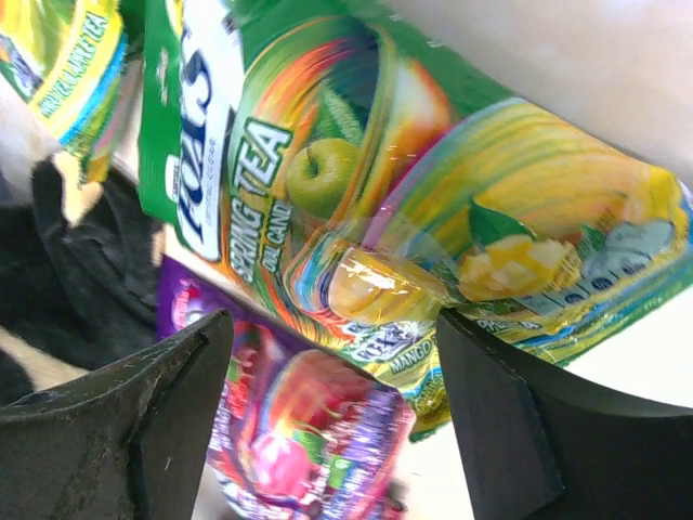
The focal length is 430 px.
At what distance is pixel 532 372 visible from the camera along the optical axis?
0.092 m

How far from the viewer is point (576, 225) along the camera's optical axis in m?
0.098

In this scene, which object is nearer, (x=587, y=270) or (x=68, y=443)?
(x=68, y=443)

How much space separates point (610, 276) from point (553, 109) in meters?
0.044

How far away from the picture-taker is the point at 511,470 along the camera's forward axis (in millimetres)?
89

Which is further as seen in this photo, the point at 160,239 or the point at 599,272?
the point at 160,239

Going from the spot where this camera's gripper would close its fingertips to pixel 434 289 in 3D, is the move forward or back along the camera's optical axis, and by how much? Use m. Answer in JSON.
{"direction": "back", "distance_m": 0.032}

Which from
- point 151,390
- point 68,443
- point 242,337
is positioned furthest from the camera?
point 242,337

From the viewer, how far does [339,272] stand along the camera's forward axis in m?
0.120

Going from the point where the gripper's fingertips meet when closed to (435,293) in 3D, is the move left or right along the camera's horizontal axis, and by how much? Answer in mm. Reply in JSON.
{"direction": "right", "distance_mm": 29}

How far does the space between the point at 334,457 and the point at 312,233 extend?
127 mm

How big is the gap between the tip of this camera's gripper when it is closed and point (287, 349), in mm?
65

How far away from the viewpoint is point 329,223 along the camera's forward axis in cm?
11.3

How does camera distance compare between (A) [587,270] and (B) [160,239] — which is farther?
(B) [160,239]

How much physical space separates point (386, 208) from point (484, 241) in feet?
0.083

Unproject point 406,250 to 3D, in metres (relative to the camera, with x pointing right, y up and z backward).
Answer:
(0.016, 0.003, -0.112)

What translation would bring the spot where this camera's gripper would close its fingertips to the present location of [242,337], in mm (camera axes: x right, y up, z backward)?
(-49, -17, -67)

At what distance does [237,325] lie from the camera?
21.8cm

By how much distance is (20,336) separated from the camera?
22.5cm

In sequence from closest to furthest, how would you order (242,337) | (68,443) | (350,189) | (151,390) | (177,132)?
(68,443), (151,390), (350,189), (177,132), (242,337)

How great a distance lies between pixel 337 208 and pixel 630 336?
9.9 centimetres

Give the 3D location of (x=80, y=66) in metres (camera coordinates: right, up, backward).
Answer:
(-0.095, 0.071, -0.150)

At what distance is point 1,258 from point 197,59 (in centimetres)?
20.5

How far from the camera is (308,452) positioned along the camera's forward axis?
198 millimetres

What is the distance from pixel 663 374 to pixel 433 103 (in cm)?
11.1

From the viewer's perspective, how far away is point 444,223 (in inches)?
4.13

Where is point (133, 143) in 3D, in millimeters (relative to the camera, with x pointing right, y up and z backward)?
(-102, 57, -201)
